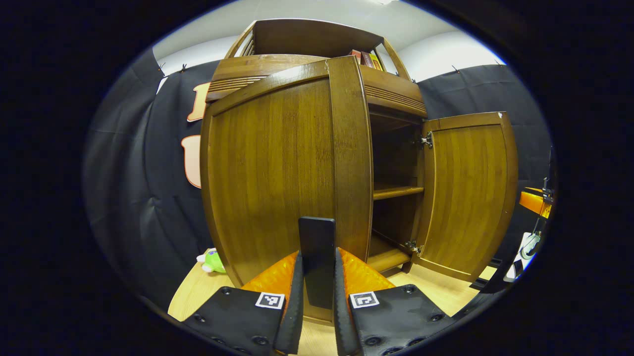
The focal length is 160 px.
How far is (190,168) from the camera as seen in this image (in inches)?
26.55

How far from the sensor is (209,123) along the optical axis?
223 mm

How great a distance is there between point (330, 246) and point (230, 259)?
25.5 centimetres

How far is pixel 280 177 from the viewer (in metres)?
0.185

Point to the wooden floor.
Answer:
(436, 291)

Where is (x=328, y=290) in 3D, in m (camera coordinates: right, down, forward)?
(0.013, 0.134, 0.131)

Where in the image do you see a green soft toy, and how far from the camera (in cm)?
[212,261], 45.4 cm

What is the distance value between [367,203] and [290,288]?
112 millimetres

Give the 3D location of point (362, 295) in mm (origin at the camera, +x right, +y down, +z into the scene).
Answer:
(26, 74, 65)

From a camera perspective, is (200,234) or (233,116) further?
(200,234)

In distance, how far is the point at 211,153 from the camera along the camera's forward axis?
0.231 meters

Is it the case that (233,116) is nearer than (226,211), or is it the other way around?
(233,116)

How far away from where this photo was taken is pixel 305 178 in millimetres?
177

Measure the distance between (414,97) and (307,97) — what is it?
0.391 meters

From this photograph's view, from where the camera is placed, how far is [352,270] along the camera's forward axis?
101 millimetres

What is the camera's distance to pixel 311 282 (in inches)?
5.45

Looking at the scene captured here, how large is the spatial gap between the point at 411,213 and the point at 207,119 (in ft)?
2.031

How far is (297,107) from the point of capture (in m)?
0.171

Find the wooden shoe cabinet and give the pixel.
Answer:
[387,94]

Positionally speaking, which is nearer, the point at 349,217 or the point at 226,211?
the point at 349,217
